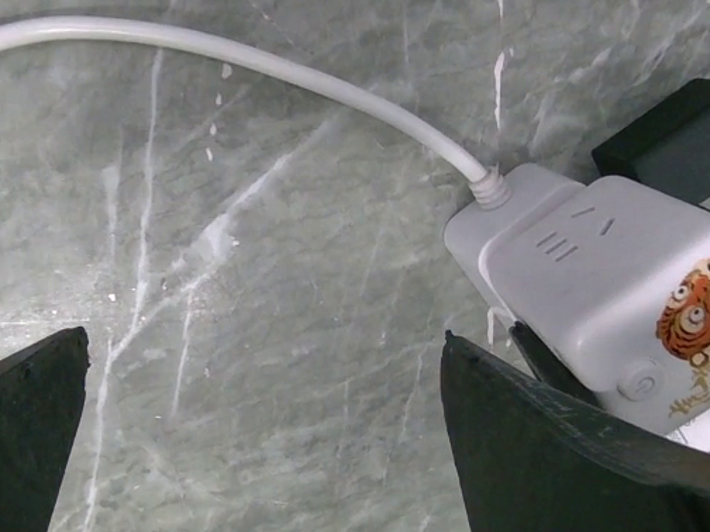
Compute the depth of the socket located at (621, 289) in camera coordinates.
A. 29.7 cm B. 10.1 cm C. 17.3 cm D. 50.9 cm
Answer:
C. 17.3 cm
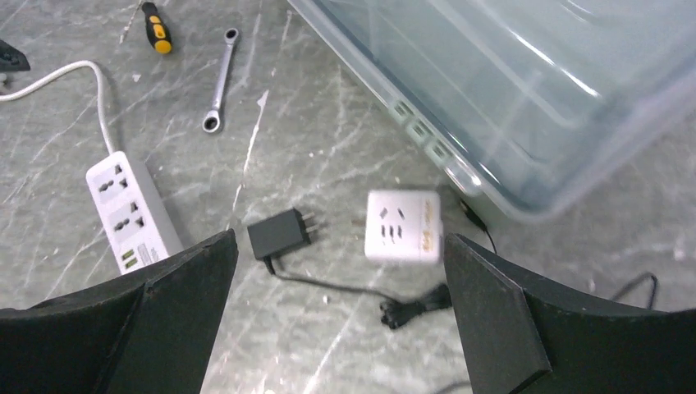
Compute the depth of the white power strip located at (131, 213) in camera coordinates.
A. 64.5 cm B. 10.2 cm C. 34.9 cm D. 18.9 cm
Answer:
C. 34.9 cm
